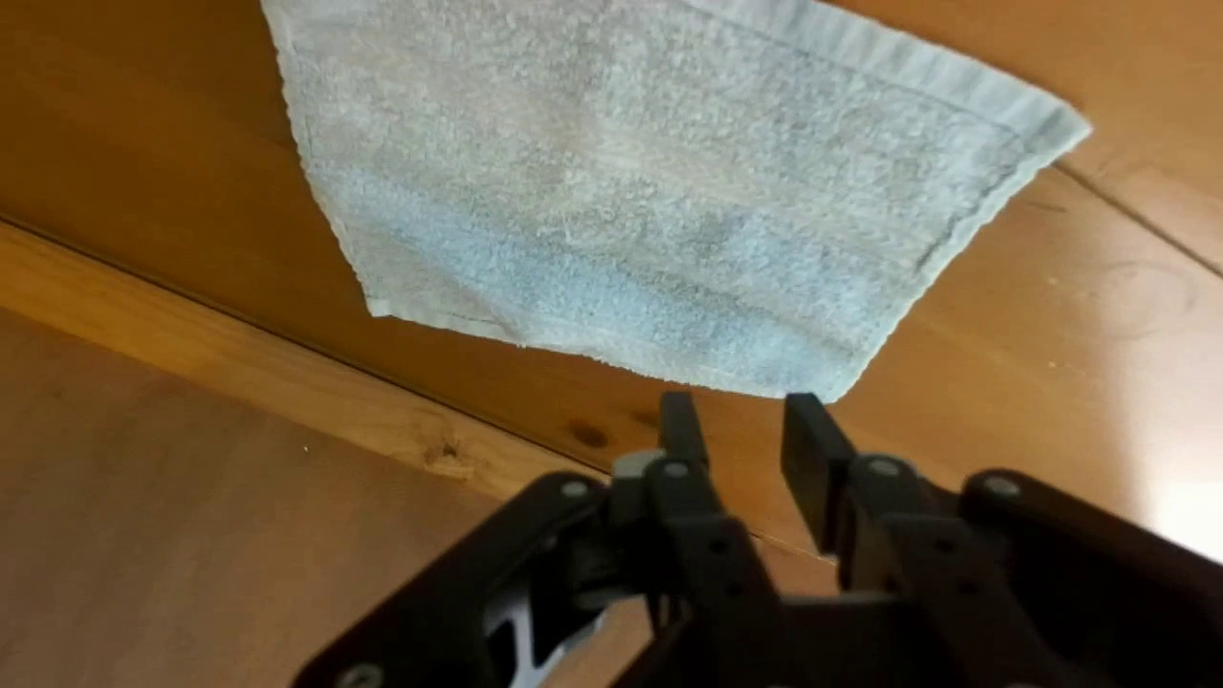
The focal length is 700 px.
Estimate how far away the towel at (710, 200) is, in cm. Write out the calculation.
Actual size ≈ 25.3 cm
Edge pixels: (317, 200), (1006, 200)
Size in pixels = 1006 - 317 = 689 px
Distance = focal length × actual size / size in pixels = 700 × 25.3 / 689 = 25.7 cm
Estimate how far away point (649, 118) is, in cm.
22.3
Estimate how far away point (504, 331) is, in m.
0.335
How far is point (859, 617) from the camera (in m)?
0.093
